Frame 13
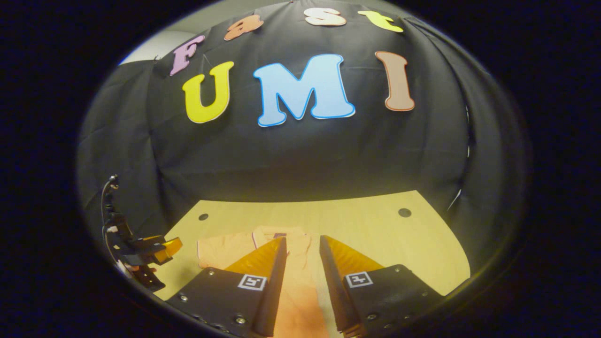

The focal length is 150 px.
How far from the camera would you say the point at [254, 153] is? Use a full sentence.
In camera coordinates, the point at [254, 153] has a depth of 25 inches.
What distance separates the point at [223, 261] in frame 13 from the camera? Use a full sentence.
The point at [223, 261] in frame 13 is at a depth of 13 inches.
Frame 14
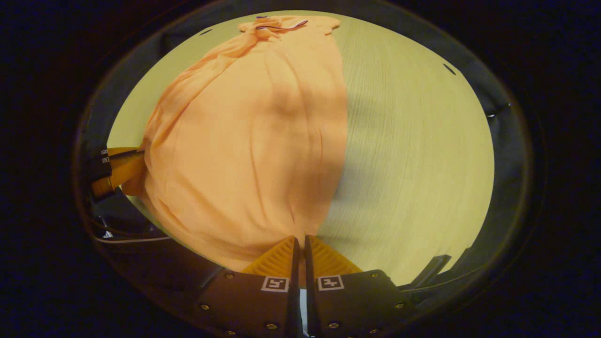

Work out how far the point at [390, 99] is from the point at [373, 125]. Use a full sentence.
The actual distance between the point at [390, 99] and the point at [373, 125] is close to 2 inches.
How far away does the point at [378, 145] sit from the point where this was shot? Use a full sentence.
The distance from the camera to the point at [378, 145] is 6 inches.
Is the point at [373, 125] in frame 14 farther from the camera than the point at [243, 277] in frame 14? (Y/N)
Y
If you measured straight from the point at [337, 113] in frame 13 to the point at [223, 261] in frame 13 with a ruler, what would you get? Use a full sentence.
The segment joining the point at [337, 113] in frame 13 and the point at [223, 261] in frame 13 has a length of 27 inches.
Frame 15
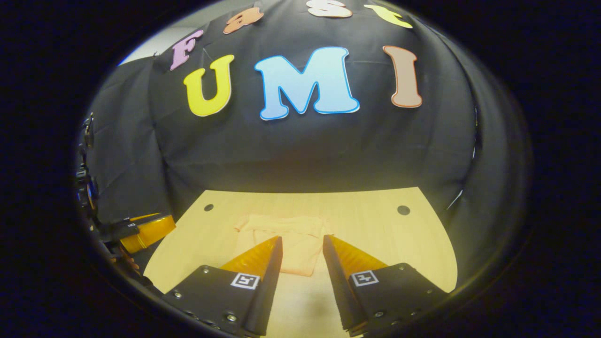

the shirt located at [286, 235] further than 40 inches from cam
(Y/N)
N
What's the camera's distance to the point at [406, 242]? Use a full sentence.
Measured from the camera, the point at [406, 242] is 14 inches away.
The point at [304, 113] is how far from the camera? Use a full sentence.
In camera coordinates, the point at [304, 113] has a depth of 20 inches.
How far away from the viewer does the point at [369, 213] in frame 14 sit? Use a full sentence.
The z-distance from the camera to the point at [369, 213] in frame 14 is 6 inches.
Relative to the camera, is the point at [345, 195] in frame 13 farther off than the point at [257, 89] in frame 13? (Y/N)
Y
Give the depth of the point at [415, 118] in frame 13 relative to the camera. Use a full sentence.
The camera is separated from the point at [415, 118] in frame 13 by 17 inches.
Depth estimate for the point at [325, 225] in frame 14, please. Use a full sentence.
From where the picture was taken, the point at [325, 225] in frame 14 is about 6 inches away.
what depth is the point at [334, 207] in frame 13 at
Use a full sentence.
The camera is separated from the point at [334, 207] in frame 13 by 23 inches.
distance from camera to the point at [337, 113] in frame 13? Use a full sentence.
The point at [337, 113] in frame 13 is at a depth of 20 inches.
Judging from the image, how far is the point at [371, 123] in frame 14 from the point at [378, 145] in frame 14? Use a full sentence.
Taking depth into account, the point at [371, 123] in frame 14 and the point at [378, 145] in frame 14 are 1 inch apart.
